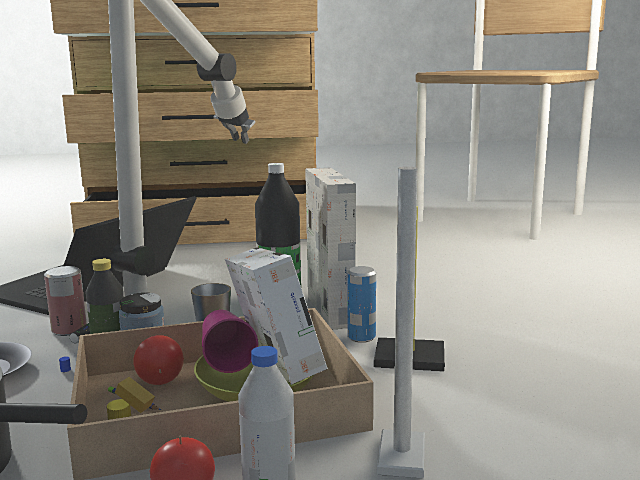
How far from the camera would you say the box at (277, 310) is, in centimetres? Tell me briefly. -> Maybe 92.4 cm.
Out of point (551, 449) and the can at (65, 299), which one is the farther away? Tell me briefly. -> The can at (65, 299) is further away.
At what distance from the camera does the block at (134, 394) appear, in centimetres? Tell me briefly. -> The block at (134, 394) sits about 96.8 cm away.
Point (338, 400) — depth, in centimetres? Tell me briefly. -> 92.2 cm.
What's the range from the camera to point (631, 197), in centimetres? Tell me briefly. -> Around 245.9 cm.
